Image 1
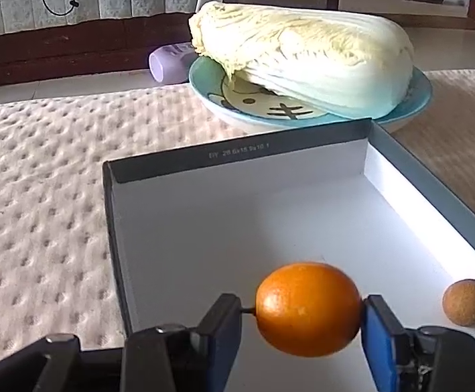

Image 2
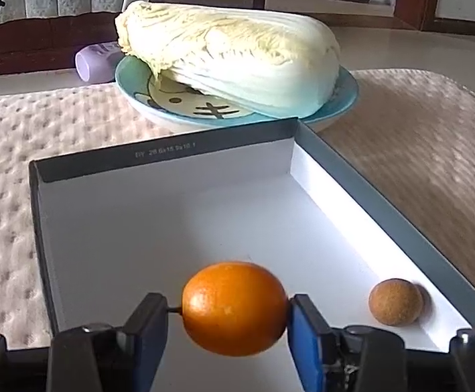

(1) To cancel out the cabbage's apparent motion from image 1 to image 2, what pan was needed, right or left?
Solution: left
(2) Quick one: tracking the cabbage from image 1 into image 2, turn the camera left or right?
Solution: left
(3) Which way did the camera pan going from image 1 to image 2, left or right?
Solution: right
